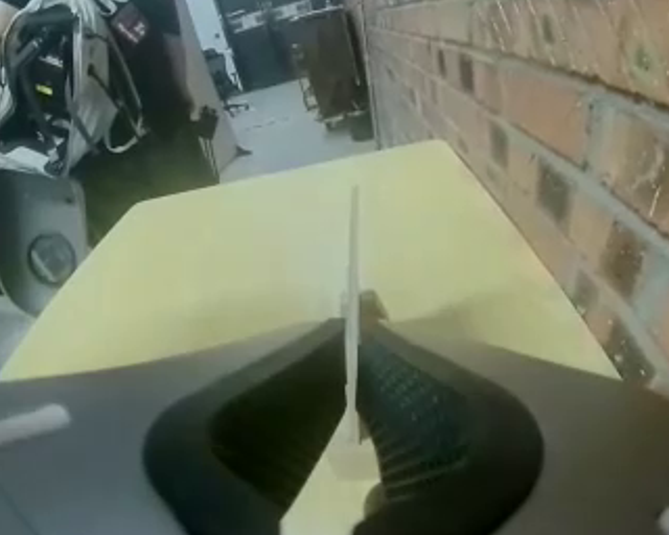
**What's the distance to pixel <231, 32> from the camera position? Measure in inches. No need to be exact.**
about 156 in

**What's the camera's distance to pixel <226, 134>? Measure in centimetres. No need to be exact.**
about 266 cm

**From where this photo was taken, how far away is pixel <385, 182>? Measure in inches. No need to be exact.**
about 17 in

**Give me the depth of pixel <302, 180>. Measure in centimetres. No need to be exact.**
about 49 cm

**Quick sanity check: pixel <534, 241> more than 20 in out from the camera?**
nope

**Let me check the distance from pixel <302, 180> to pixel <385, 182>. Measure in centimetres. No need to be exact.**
about 14 cm

